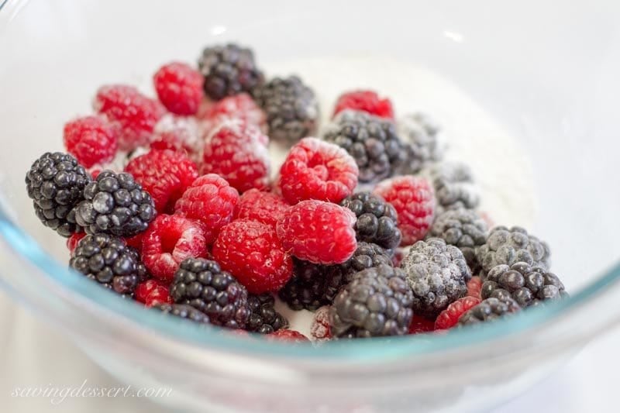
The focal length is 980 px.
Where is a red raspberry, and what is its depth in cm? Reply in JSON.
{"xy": [318, 172], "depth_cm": 27.6}
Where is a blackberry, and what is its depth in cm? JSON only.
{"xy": [522, 284], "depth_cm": 25.3}
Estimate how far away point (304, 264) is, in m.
0.265
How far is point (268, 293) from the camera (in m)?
0.267
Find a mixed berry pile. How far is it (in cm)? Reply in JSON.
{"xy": [293, 226], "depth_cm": 25.6}
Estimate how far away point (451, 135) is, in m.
0.340
